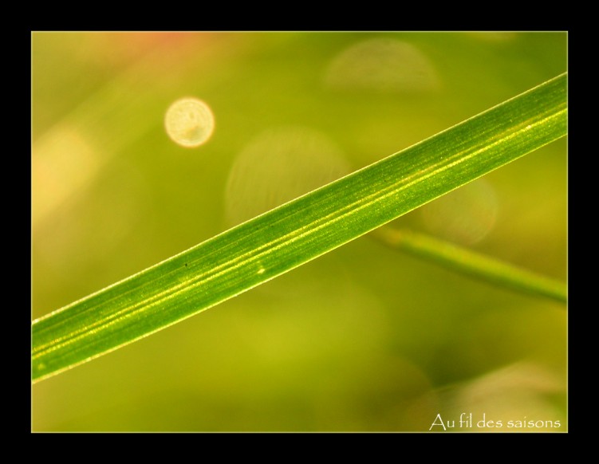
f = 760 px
What is the depth value of the green blade of grass near (295, 233) (cm)? Use a full sentence.
=> The depth of the green blade of grass near (295, 233) is 7 cm.
